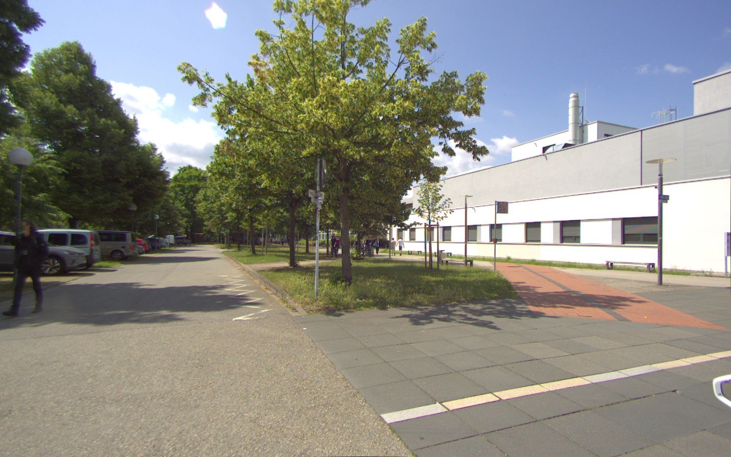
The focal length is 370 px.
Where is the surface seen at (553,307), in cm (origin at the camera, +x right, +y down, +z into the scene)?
(364, 143, 734)

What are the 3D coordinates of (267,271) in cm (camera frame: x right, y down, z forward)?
(-341, 131, 1265)

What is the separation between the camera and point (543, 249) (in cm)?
2710

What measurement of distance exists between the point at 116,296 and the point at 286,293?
13.0ft

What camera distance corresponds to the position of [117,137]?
29.5m

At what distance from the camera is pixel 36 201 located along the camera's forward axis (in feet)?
63.3

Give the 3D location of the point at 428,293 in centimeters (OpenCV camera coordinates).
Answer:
(137, 137, 859)

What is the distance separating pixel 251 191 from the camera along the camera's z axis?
1562 centimetres

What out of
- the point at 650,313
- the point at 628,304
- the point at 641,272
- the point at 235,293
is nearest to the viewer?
the point at 650,313

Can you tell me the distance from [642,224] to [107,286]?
82.7 feet

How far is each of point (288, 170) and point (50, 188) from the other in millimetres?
22381

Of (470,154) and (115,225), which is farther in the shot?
(115,225)

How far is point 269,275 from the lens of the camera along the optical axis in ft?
37.4

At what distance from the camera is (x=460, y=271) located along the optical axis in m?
14.1

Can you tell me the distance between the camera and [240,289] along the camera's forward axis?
9.52 meters

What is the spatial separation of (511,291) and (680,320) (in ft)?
11.1

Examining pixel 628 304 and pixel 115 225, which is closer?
pixel 628 304

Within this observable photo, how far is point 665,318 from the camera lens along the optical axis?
6676 mm

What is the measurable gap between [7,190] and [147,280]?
41.6ft

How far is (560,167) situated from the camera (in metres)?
28.4

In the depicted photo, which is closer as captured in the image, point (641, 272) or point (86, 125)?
point (641, 272)

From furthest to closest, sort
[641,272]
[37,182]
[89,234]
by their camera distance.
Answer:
1. [37,182]
2. [89,234]
3. [641,272]

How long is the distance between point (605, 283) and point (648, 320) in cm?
561
